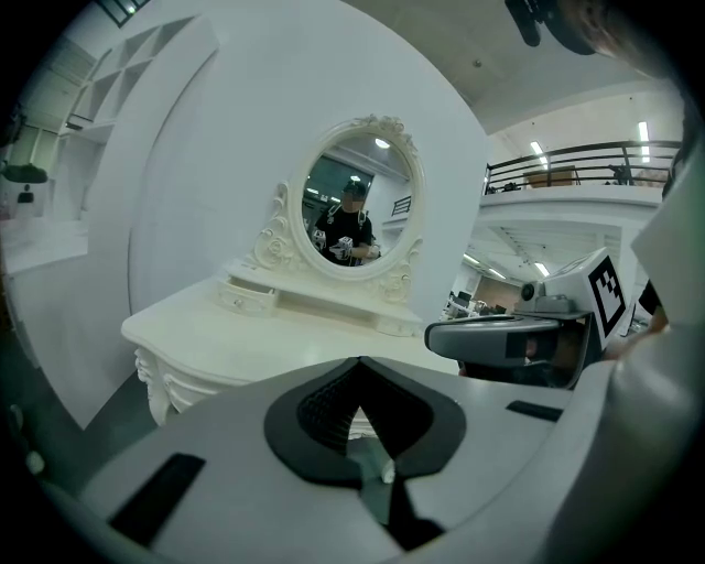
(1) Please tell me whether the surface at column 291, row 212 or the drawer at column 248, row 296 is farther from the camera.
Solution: surface at column 291, row 212
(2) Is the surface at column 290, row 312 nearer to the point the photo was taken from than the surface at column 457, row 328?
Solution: no
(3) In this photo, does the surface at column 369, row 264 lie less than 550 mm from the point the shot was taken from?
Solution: no
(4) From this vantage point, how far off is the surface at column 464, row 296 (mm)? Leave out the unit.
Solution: 4506
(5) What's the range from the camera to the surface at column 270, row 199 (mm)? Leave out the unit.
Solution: 542
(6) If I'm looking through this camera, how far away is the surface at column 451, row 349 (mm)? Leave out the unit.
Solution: 108
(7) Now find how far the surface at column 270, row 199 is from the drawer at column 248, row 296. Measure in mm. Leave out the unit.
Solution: 366
